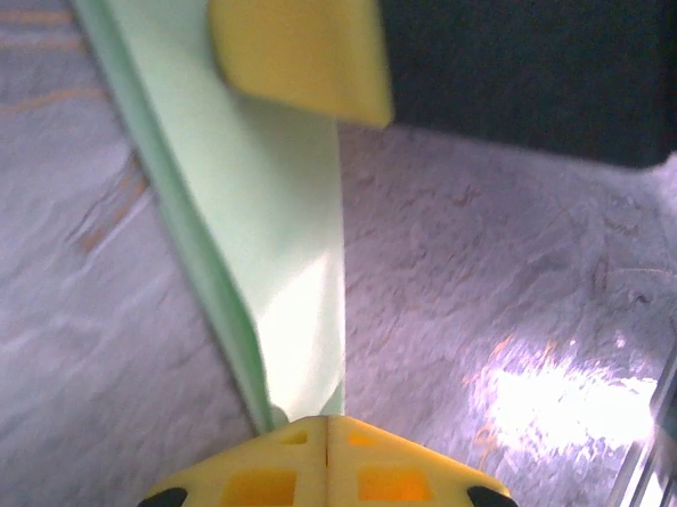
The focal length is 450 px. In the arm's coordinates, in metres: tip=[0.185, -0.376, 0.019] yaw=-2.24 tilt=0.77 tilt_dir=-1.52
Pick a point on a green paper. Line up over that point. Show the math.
Green paper: pixel (242, 170)
Going straight down, the gripper lands at: (311, 436)
Gap right in the image ~ -0.017 m
Gap up in the image ~ 0.055 m
Image right, in the arm's axes = (cos(yaw), sin(yaw)) = (cos(-2.24), sin(-2.24)) = (-0.620, -0.784)
Image up, in the arm's axes = (-sin(yaw), cos(yaw)) = (0.784, -0.620)
Move = gap right * image right + gap up * image up = -0.017 * (-0.620, -0.784) + 0.055 * (0.784, -0.620) = (0.054, -0.021) m
Target = tip + move = (0.185, -0.376) + (0.054, -0.021) = (0.239, -0.397) m
Distance to move = sqrt(0.054**2 + (-0.021)**2) = 0.058 m
Already lined up (within 0.02 m)? 0.058 >= 0.02, so no
